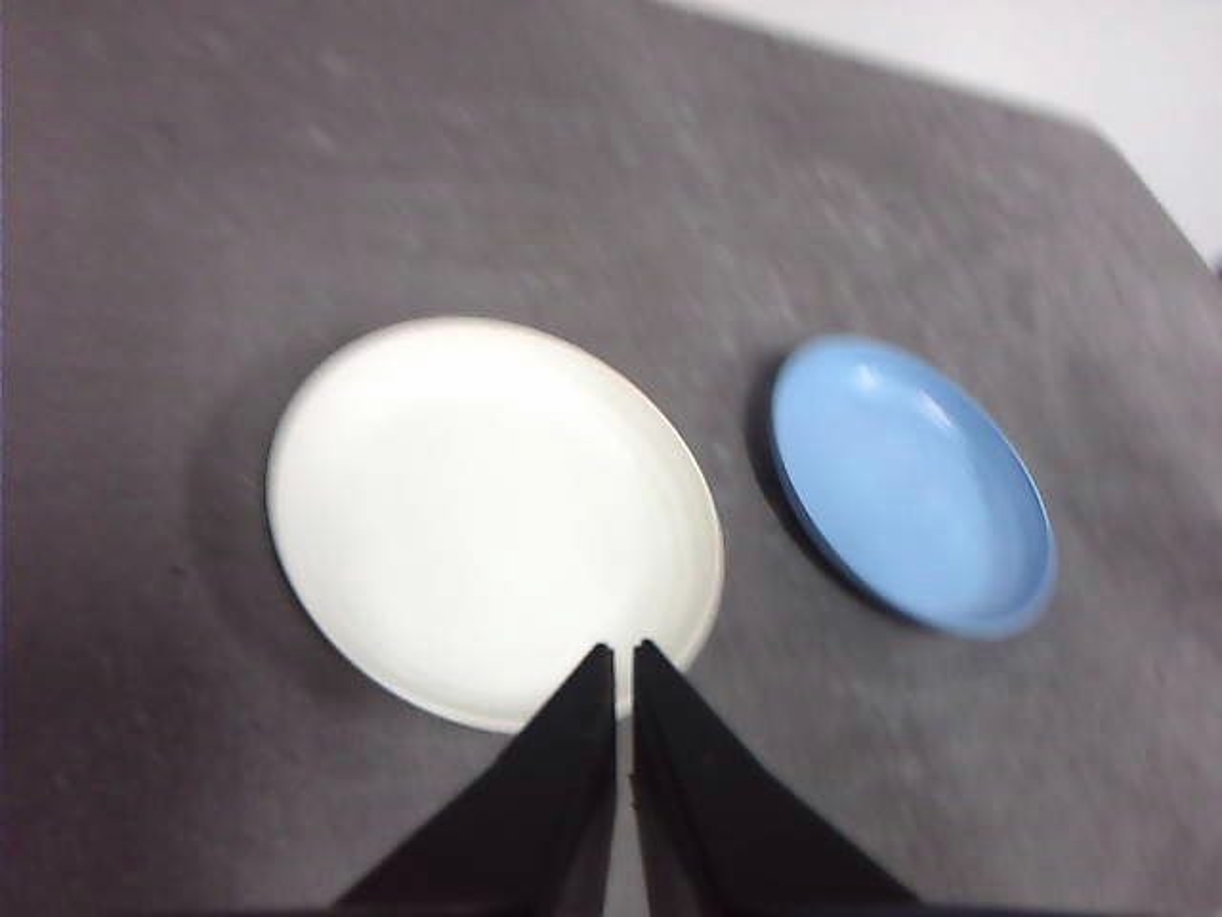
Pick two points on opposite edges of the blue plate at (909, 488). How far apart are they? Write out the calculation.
Real size ≈ 20.3 cm
Edges: (785, 362), (1037, 615)
Size in pixels = √((1037 − 785)² + (615 − 362)²) = 357 px
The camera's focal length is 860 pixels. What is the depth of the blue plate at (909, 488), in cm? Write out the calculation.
Distance = focal length × real size / size in pixels = 860 × 20.3 / 357 = 48.9 cm
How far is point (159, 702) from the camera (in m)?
0.30
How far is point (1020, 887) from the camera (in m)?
0.42
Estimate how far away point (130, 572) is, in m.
0.32
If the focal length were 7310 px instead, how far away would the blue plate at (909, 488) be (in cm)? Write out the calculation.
Distance = focal length × real size / size in pixels = 7310 × 20.3 / 357 = 415.7 cm
